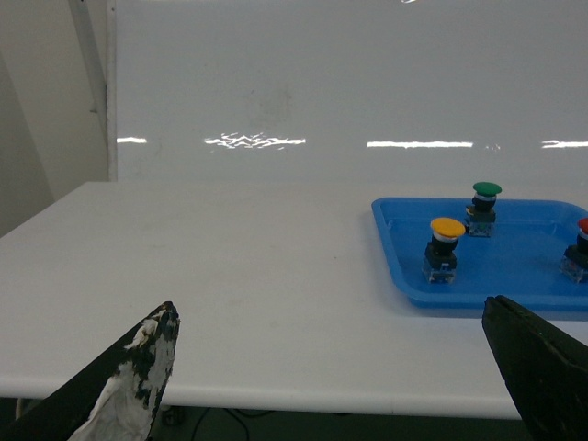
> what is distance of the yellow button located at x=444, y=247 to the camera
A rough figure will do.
0.43 metres
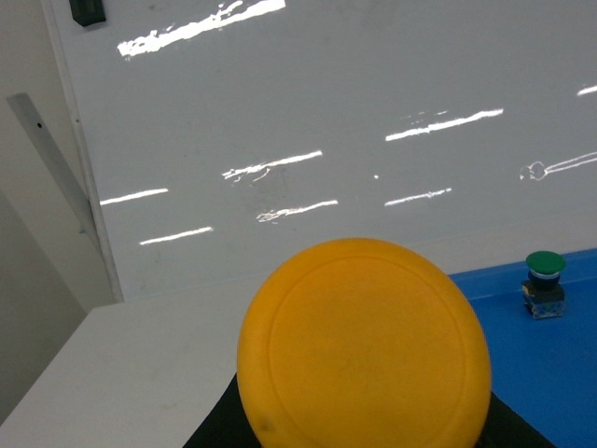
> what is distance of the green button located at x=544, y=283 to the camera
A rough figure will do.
0.42 metres
